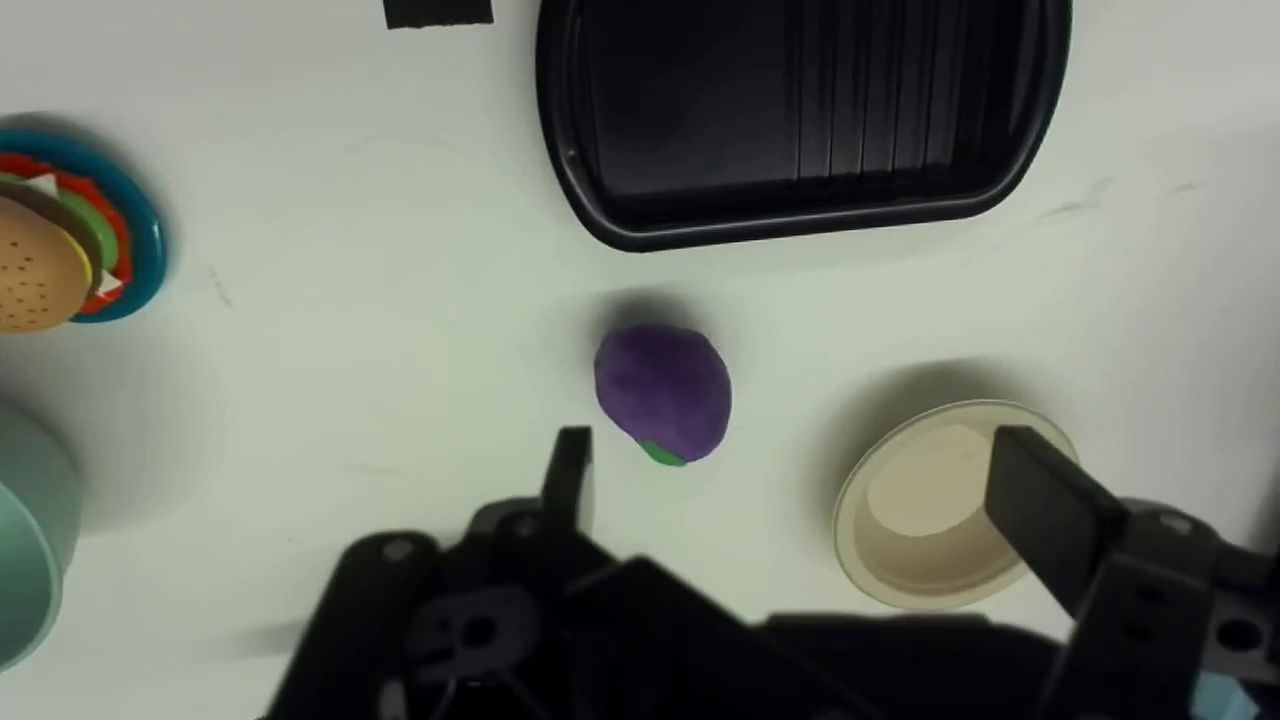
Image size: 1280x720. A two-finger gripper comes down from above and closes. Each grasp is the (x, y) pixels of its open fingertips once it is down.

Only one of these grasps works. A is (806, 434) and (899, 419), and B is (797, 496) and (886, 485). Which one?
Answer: B

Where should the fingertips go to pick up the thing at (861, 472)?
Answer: [[815, 568], [898, 500]]

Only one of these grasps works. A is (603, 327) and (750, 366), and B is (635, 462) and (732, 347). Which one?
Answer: B

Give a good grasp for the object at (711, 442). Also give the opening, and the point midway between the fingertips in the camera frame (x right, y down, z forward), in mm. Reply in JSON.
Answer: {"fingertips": [[590, 392], [739, 412]], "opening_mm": 81, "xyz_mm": [12, 21, 387]}

